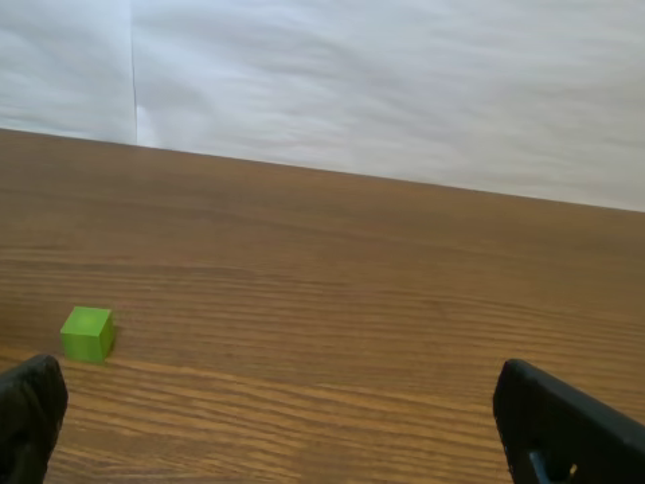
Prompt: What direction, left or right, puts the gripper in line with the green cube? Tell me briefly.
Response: Left, as far as I can tell.

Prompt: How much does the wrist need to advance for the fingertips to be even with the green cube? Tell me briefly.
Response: Still 0.163 m.

